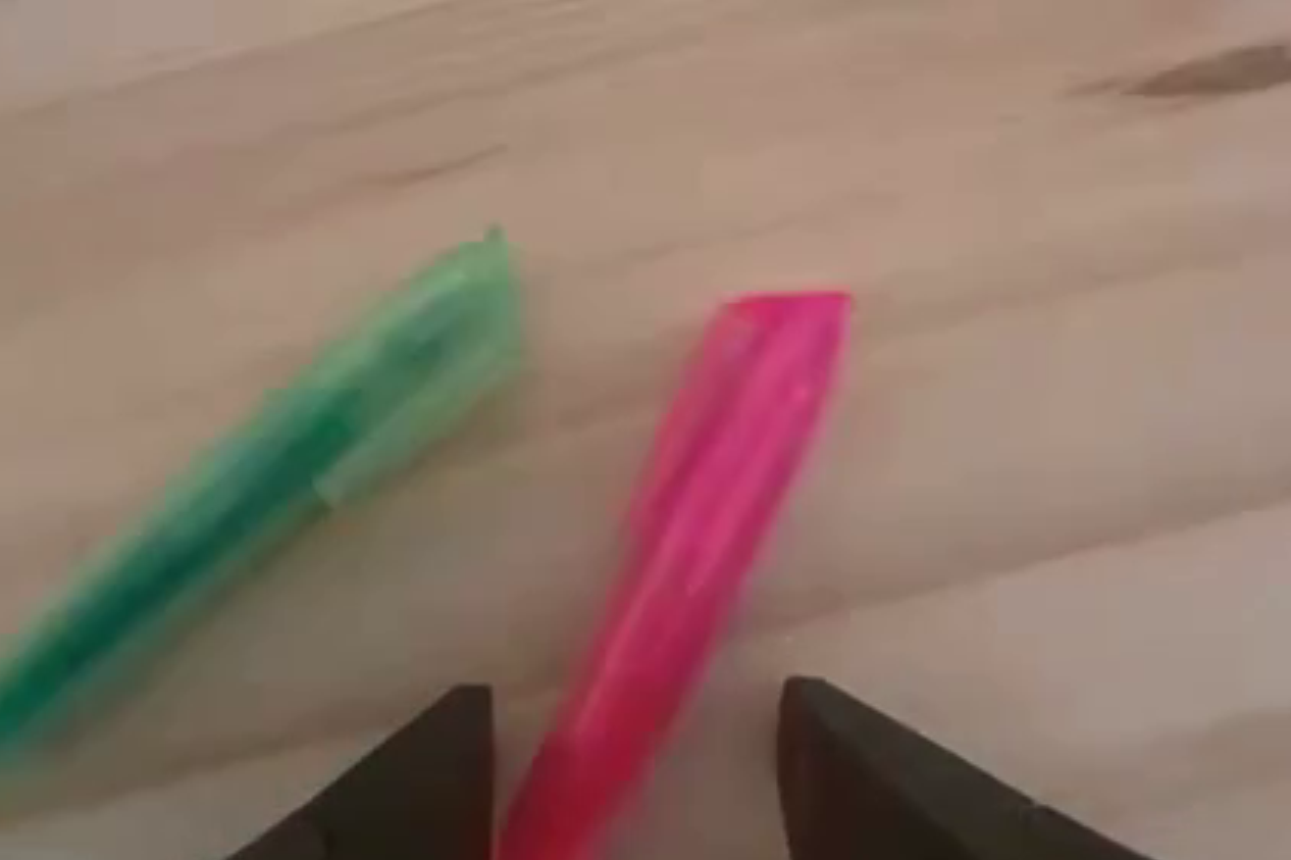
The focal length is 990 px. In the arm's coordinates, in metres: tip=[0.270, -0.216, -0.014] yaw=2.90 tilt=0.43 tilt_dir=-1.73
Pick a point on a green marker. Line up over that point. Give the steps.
Green marker: at (237, 518)
Where the gripper would land: (651, 721)
Gap right in the image ~ -0.046 m
Gap up in the image ~ 0.023 m
Image right, in the arm's axes = (cos(yaw), sin(yaw)) = (cos(2.90), sin(2.90)) = (-0.971, 0.239)
Image up, in the arm's axes = (-sin(yaw), cos(yaw)) = (-0.239, -0.971)
Move = gap right * image right + gap up * image up = -0.046 * (-0.971, 0.239) + 0.023 * (-0.239, -0.971) = (0.039, -0.033) m
Goal = tip + move = (0.270, -0.216) + (0.039, -0.033) = (0.309, -0.249) m
Distance to move = sqrt(0.039**2 + (-0.033)**2) = 0.051 m
Lined up already (within 0.02 m)? 0.051 >= 0.02, so no
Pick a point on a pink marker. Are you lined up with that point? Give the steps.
Pink marker: at (680, 564)
Where the gripper would land: (651, 721)
Gap right in the image ~ 0.003 m
Gap up in the image ~ 0.017 m
Image right, in the arm's axes = (cos(yaw), sin(yaw)) = (cos(2.90), sin(2.90)) = (-0.971, 0.239)
Image up, in the arm's axes = (-sin(yaw), cos(yaw)) = (-0.239, -0.971)
Move = gap right * image right + gap up * image up = 0.003 * (-0.971, 0.239) + 0.017 * (-0.239, -0.971) = (-0.007, -0.016) m
Goal = tip + move = (0.270, -0.216) + (-0.007, -0.016) = (0.263, -0.232) m
Distance to move = sqrt((-0.007)**2 + (-0.016)**2) = 0.017 m
Lined up (within 0.02 m)? 0.017 < 0.02, so yes
